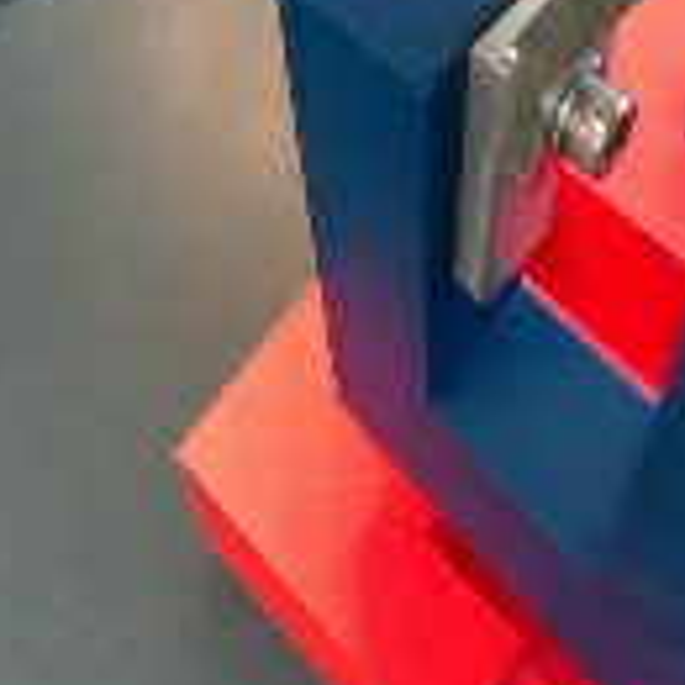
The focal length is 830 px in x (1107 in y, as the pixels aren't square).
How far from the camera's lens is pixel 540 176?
0.12 m

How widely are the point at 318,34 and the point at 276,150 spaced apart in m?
0.21

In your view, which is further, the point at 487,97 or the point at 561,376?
the point at 561,376

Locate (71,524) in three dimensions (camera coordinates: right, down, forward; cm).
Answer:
(-8.9, 4.5, 27.5)

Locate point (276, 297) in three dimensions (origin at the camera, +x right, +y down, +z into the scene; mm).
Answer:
(-24, -12, 306)

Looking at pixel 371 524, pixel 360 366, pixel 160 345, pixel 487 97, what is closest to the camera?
pixel 487 97

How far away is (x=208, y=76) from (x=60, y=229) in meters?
0.08

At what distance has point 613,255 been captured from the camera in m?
0.26

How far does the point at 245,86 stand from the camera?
13.73 inches

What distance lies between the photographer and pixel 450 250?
0.14 metres

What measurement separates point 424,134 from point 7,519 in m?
0.21

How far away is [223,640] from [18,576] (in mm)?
70

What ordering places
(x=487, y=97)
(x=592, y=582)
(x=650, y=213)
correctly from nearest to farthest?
1. (x=487, y=97)
2. (x=592, y=582)
3. (x=650, y=213)

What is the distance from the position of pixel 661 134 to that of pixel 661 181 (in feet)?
0.05

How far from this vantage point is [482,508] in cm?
17.4

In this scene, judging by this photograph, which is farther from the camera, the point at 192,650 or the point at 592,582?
the point at 192,650

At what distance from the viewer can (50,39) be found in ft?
1.20

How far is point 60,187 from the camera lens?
13.08 inches

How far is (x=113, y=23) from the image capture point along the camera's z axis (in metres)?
0.37

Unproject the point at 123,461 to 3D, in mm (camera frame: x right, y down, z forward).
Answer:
(-74, 30, 283)

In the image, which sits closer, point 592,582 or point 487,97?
point 487,97

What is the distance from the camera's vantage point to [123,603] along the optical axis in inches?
10.39

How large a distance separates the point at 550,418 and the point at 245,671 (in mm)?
132
